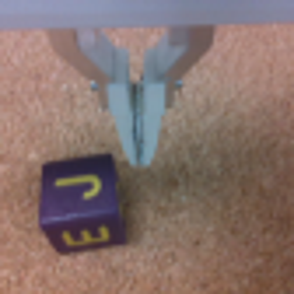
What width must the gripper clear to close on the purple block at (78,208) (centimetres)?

About 3.6 cm

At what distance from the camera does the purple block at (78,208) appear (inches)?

About 6.6 in

